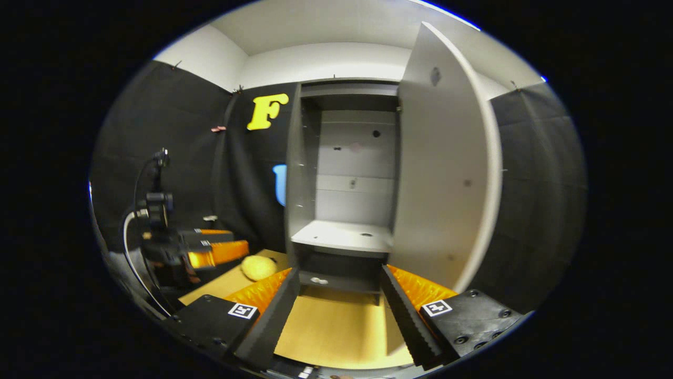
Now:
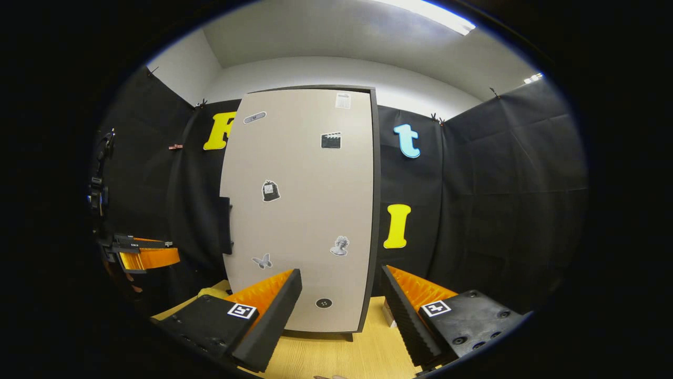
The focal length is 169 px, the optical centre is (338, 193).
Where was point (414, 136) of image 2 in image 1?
hidden
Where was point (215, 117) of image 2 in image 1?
[256, 100]
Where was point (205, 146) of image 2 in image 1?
[249, 126]
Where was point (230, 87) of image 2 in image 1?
[262, 73]
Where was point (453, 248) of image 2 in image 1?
hidden
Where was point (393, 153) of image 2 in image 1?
hidden
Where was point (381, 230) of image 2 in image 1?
hidden
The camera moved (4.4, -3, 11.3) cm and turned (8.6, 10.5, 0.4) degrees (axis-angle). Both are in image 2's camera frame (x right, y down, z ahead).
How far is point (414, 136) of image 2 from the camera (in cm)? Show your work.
In image 1: hidden, so can't triangulate
Estimated depth ≈ 92.4 cm
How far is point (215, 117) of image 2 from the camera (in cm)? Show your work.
In image 1: (256, 100)
Lens distortion: too large to triangulate
Estimated depth ≈ 78.2 cm
